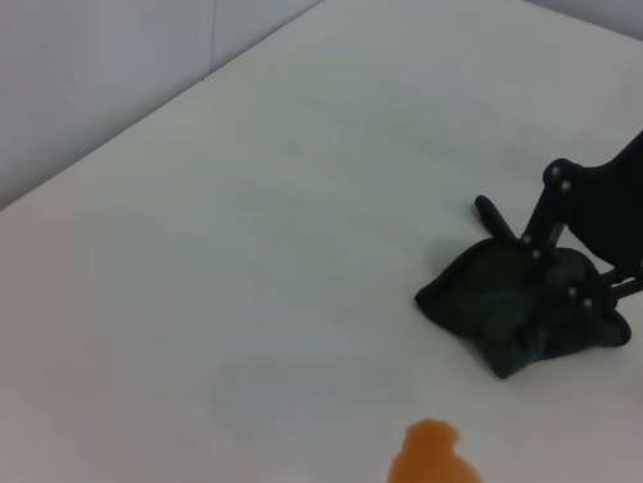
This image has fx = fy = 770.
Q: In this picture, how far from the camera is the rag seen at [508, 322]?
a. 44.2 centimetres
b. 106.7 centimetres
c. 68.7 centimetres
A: a. 44.2 centimetres
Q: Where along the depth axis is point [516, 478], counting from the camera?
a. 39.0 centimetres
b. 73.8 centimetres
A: a. 39.0 centimetres
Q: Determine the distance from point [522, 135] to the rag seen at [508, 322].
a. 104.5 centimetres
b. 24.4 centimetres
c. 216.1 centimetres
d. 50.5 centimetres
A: b. 24.4 centimetres
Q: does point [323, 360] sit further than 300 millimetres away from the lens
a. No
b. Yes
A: b. Yes
